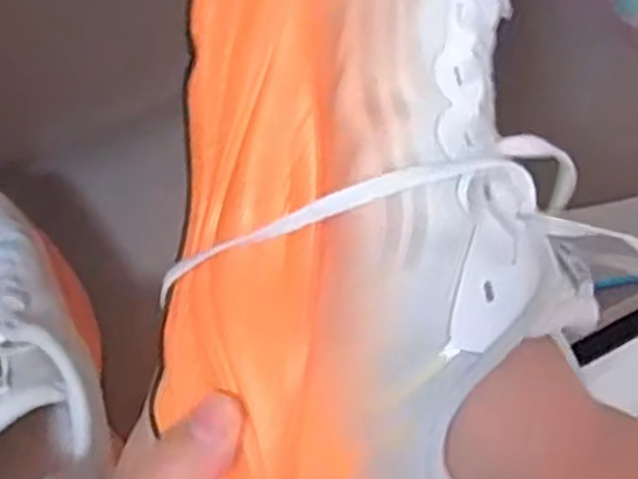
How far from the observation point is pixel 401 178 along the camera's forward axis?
9.69 inches

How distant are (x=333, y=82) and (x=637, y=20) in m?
0.44

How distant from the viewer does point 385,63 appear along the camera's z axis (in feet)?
0.82

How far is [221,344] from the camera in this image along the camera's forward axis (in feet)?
0.87

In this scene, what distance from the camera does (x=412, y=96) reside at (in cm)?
25.2

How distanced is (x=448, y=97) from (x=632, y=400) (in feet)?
1.79

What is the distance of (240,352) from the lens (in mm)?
264

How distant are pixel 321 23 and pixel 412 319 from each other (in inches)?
3.50

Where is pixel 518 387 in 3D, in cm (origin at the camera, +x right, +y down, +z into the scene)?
(6.5, 4.8, 27.6)

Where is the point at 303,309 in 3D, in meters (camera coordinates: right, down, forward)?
(-0.005, 0.021, 0.261)

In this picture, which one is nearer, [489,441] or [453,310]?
[453,310]

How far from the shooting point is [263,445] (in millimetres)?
258

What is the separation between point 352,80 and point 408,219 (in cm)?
4.3

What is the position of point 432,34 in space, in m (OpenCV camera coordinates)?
(0.034, -0.060, 0.257)

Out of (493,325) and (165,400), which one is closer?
(493,325)

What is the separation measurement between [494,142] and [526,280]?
46 millimetres

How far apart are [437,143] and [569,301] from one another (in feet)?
0.19

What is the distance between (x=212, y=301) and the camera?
0.877 ft

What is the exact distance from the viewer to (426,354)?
23.6 cm

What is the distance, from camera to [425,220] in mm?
243

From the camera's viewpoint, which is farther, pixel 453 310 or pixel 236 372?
pixel 236 372
